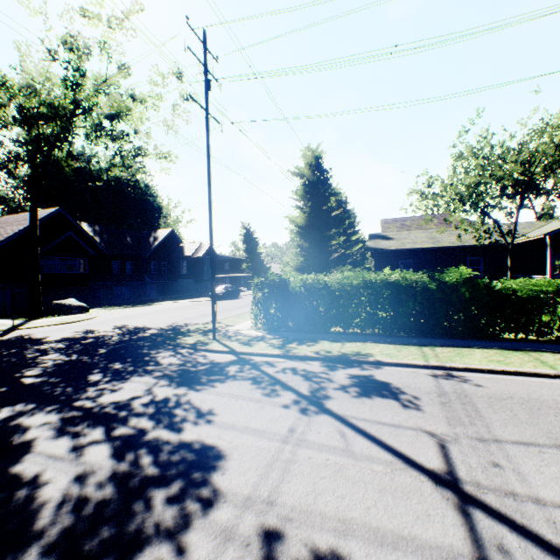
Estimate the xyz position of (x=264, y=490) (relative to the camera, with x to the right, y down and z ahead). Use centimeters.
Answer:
(-18, 242, 322)

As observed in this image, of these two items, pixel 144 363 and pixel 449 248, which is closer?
pixel 144 363

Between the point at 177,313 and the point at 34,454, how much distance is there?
656 inches

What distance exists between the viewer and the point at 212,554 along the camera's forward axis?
8.16 feet

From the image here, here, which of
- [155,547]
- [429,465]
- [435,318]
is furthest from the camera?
[435,318]

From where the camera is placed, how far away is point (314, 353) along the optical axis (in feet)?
28.1

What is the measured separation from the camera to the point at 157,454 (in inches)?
155

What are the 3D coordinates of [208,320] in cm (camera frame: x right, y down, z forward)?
(-423, 241, 1659)

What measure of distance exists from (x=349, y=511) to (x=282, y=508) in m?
0.70

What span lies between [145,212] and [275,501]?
63446mm

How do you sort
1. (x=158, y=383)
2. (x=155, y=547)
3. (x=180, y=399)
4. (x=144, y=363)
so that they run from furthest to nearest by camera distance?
(x=144, y=363)
(x=158, y=383)
(x=180, y=399)
(x=155, y=547)

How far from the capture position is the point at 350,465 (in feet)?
11.9

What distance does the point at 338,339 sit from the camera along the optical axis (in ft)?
33.6

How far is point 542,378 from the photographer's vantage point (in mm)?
6359

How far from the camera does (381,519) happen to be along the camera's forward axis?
9.18ft

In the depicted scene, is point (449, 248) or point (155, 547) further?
point (449, 248)

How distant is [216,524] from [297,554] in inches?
33.7

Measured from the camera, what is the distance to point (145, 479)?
3445mm

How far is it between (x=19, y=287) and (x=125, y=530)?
18923 mm

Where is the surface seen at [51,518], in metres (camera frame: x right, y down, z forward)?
(-2.38, 2.48, 2.92)

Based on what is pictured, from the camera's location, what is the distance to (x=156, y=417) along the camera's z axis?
5.00 m

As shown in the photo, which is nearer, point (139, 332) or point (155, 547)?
point (155, 547)

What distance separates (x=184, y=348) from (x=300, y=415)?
6212 millimetres
